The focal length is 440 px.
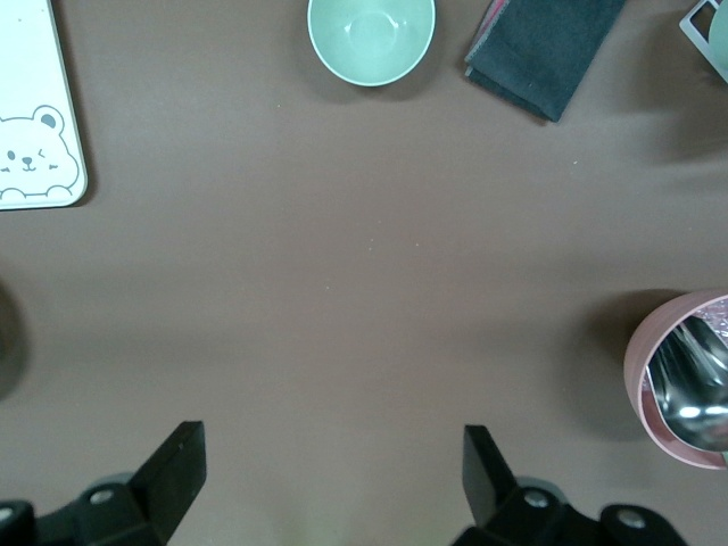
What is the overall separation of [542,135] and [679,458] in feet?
1.22

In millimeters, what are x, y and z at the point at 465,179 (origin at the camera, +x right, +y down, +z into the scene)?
(109, -106, 487)

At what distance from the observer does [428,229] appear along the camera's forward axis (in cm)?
50.2

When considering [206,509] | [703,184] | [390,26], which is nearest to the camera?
[390,26]

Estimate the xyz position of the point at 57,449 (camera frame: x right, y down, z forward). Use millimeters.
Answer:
(-422, 239, 594)

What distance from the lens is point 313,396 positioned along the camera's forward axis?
55.8 cm

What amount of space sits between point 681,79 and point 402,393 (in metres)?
0.46

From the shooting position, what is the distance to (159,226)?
0.52m

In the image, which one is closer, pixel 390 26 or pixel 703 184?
pixel 390 26

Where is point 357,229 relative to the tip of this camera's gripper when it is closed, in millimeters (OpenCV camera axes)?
(0, -112, 342)

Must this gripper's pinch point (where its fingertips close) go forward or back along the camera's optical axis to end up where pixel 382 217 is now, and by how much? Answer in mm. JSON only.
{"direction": "forward", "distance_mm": 337}

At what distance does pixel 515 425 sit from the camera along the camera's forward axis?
1.819ft

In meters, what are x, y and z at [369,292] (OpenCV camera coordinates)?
(0.003, 0.021, 0.522)

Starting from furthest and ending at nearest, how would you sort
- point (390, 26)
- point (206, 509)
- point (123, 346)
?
point (206, 509)
point (123, 346)
point (390, 26)

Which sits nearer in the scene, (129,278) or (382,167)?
(382,167)

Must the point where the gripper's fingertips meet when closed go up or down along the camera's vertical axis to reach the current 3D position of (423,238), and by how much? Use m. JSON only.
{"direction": "up", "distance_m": 0.101}

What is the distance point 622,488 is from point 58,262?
769mm

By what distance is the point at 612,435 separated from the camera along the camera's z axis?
1.808 feet

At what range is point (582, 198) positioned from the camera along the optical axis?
486mm

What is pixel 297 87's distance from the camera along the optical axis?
47.2 cm

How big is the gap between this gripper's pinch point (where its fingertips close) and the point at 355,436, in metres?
0.43

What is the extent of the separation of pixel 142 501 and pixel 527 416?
524 mm

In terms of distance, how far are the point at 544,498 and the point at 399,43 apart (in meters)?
0.45

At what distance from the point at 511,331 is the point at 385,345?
0.15 m

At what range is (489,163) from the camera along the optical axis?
48.2 cm

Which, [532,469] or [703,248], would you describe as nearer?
[703,248]

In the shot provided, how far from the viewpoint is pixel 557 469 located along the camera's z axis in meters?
0.57
